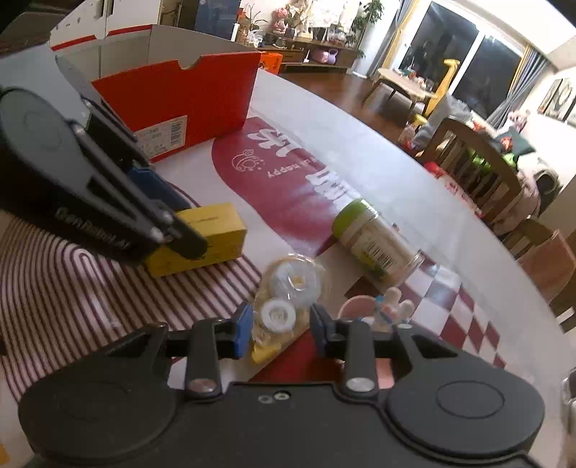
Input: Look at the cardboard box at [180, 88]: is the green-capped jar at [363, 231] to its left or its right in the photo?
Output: right
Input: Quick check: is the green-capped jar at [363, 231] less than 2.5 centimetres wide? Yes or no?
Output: no
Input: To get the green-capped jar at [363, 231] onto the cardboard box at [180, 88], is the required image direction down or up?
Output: up
